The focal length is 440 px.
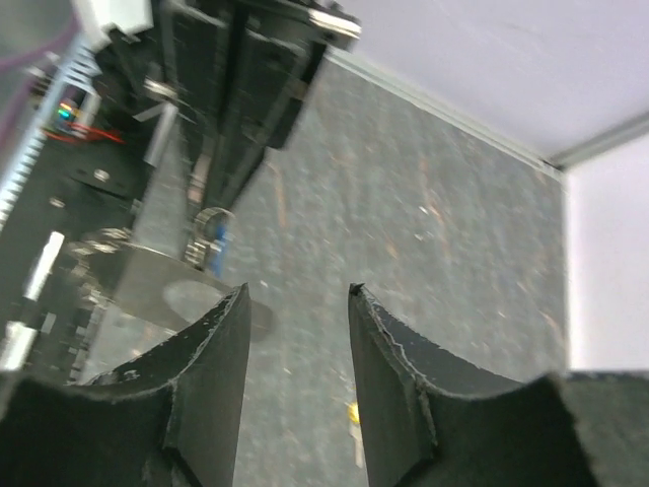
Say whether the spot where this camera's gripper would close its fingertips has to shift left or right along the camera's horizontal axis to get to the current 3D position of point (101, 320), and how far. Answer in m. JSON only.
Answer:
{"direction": "left", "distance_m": 0.218}

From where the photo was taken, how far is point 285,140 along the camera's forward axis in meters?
0.24

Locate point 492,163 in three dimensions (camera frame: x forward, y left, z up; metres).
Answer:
(0.781, -0.293, 0.140)

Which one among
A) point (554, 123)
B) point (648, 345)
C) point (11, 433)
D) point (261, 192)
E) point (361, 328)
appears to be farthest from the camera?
point (554, 123)

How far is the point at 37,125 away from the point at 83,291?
0.614 feet

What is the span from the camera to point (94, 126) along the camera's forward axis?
0.47 m

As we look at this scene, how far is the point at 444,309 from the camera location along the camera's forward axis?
0.64 m

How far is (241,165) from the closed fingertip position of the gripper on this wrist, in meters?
0.07

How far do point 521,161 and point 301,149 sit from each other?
1.475ft

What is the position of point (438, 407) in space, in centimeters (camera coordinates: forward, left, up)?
(5.3, -1.4, -2.0)

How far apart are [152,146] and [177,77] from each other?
37.4cm

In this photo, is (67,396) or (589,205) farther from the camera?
(589,205)

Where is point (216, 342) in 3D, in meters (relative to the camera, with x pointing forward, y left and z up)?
(0.095, 0.024, -0.022)

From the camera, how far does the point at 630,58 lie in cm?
67.6

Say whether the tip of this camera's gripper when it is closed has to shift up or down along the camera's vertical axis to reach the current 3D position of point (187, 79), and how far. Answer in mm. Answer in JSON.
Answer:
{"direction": "up", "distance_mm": 80}

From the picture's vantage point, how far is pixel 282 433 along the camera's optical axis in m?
0.49

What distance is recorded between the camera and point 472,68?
0.75m

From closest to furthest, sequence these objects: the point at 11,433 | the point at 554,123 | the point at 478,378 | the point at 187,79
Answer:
the point at 11,433 < the point at 478,378 < the point at 187,79 < the point at 554,123

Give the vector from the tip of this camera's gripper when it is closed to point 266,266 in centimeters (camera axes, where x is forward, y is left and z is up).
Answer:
(38.4, 6.3, -1.1)

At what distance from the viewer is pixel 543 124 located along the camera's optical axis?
2.744 ft

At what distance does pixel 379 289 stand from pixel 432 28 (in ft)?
1.38

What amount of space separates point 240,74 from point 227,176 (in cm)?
4.5

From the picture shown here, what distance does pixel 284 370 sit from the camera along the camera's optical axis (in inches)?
20.02

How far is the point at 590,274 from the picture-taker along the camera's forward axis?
786 mm

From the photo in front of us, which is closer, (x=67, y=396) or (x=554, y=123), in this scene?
(x=67, y=396)

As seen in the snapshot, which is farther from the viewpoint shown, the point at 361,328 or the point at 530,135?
the point at 530,135

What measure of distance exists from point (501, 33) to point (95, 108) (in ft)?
1.93
